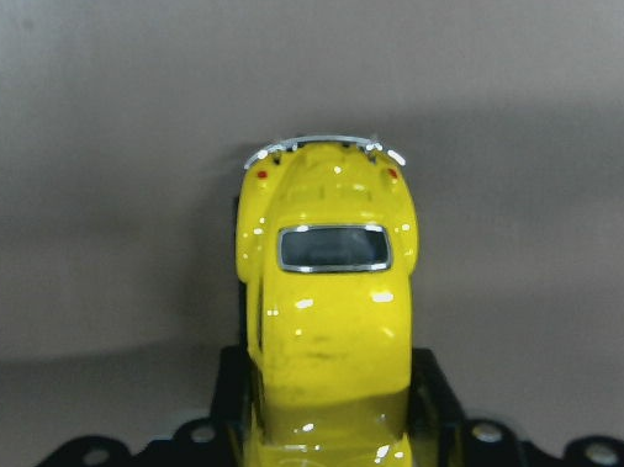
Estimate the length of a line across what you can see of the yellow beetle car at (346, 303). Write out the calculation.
True size ≈ 3.8 cm
Edges: (246, 303), (410, 303)
Size in the image = 410 - 246 = 164 px
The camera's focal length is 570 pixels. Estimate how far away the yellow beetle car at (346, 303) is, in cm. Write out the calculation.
Depth = focal length · true size / size in the image = 570 · 3.8 / 164 = 13.2 cm
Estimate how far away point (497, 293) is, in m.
0.17
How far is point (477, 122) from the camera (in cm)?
15.9
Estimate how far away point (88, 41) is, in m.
0.15
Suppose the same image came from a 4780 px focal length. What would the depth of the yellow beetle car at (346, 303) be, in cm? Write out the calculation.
Depth = focal length · true size / size in the image = 4780 · 3.8 / 164 = 110.8 cm
